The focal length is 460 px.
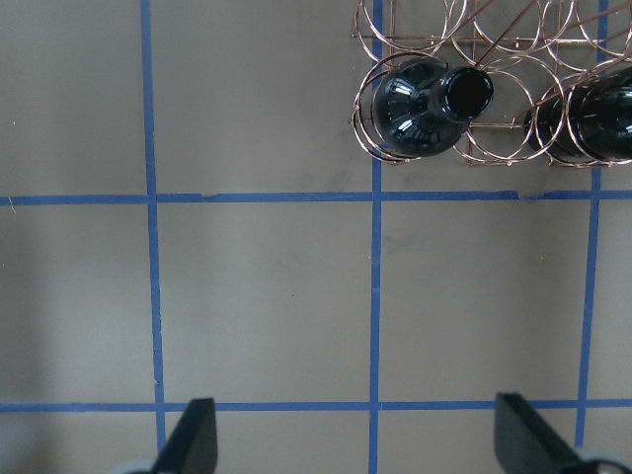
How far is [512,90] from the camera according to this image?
483mm

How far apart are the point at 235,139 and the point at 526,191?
1.046ft

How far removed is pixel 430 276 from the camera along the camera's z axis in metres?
0.507

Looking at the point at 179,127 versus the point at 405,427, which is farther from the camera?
the point at 405,427

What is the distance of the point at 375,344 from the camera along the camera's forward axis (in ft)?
1.694

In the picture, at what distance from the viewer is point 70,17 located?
47.8cm

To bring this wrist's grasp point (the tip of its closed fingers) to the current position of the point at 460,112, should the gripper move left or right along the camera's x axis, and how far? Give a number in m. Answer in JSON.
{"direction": "right", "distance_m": 0.063}

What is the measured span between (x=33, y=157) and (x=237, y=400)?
1.146 feet

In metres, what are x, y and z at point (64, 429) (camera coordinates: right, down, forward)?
(-0.294, 0.223, 0.530)

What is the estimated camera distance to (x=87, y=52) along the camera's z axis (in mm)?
482

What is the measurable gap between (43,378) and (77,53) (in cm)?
36.3

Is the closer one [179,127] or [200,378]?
[179,127]

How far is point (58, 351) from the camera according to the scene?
0.519 metres

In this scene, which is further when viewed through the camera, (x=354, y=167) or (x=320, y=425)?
(x=320, y=425)

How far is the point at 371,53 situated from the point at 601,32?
0.802 ft

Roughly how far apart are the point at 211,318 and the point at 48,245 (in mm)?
196

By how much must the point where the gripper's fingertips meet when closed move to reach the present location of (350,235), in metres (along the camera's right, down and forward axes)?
(0.023, -0.059, 0.343)

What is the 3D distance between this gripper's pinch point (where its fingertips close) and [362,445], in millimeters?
415

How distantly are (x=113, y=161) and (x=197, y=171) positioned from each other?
0.092 meters

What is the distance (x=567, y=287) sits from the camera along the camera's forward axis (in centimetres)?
50.9

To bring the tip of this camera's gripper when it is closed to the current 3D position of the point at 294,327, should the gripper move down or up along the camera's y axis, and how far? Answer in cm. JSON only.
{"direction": "down", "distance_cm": 4.3}

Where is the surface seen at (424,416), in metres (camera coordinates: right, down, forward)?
(0.121, 0.205, 0.525)

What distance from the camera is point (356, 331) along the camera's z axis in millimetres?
515

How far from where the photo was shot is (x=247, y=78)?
48.4 cm

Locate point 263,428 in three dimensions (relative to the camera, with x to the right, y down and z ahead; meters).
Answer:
(-0.063, 0.220, 0.528)
